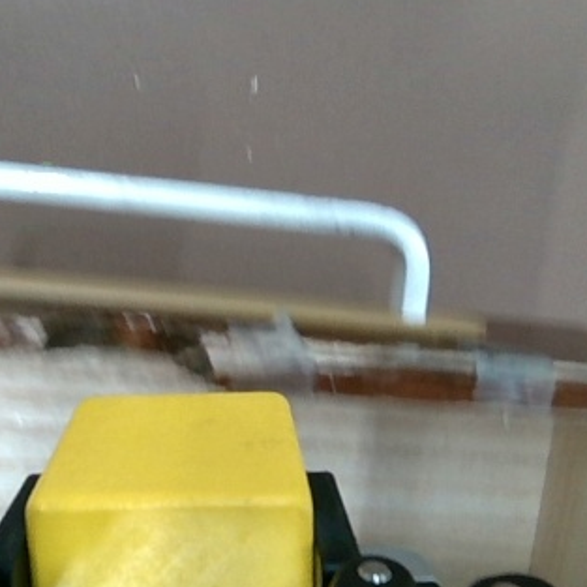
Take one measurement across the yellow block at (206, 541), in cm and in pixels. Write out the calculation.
True size ≈ 4.9 cm
Endpoints: (29, 541), (314, 541)
Size in pixels = 314 - 29 = 285 px
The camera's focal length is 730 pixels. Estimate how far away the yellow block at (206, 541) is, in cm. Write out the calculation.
Distance = focal length · true size / size in pixels = 730 · 4.9 / 285 = 12.6 cm
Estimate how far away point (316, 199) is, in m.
0.347
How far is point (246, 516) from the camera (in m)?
0.125
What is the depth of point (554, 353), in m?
0.190
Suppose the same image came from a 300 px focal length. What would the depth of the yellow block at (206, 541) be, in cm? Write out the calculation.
Distance = focal length · true size / size in pixels = 300 · 4.9 / 285 = 5.2 cm
